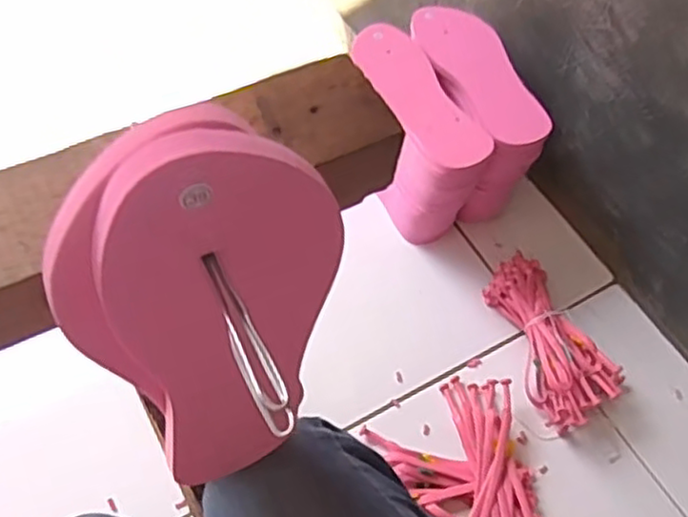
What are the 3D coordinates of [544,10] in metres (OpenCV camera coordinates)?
(0.243, -0.300, 0.831)

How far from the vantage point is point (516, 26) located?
886 millimetres

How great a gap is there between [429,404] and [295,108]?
0.58 m

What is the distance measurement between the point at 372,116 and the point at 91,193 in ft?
0.41

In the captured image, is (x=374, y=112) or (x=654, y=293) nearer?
(x=374, y=112)

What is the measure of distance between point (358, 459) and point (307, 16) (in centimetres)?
86.2

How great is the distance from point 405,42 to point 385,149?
1.954 ft

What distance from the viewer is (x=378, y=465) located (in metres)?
0.47

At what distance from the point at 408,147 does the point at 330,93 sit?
50.8 centimetres

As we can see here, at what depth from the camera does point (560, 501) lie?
752 mm

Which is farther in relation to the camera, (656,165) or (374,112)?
(656,165)

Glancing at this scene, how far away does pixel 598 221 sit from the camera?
0.88 m

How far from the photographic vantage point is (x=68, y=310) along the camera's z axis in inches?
9.77

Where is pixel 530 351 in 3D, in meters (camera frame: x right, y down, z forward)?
(0.223, 0.111, 0.820)

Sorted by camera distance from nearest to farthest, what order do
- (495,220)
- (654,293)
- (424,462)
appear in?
(424,462) < (654,293) < (495,220)

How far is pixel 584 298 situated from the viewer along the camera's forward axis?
0.87 meters

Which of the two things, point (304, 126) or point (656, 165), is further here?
point (656, 165)

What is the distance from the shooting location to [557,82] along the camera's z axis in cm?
85.3

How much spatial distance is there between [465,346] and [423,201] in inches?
8.68

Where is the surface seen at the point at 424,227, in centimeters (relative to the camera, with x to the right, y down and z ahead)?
(10.4, -4.0, 88.7)

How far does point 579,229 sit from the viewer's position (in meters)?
0.92

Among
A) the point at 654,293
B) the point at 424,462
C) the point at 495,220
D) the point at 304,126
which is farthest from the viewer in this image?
the point at 495,220

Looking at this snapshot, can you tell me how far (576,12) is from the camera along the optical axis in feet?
2.58
